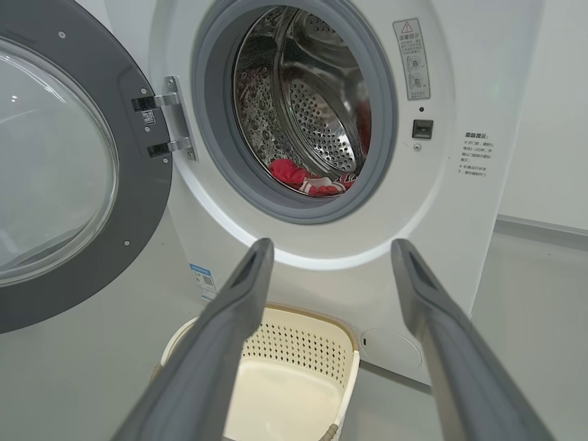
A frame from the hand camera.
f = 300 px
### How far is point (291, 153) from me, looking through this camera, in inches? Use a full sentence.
From where the picture was taken, point (291, 153) is about 29.3in away.

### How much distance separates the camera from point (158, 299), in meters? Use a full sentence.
From where the picture was taken, point (158, 299) is about 0.780m away.

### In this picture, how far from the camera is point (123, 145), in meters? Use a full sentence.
Seen from the camera, point (123, 145) lies at a depth of 0.419m.

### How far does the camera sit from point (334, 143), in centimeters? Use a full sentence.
Along the camera's viewing axis, point (334, 143) is 72.9cm out.

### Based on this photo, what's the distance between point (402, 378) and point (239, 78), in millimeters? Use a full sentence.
The distance separating point (402, 378) and point (239, 78) is roughly 578mm.

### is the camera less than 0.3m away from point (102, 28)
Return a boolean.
False

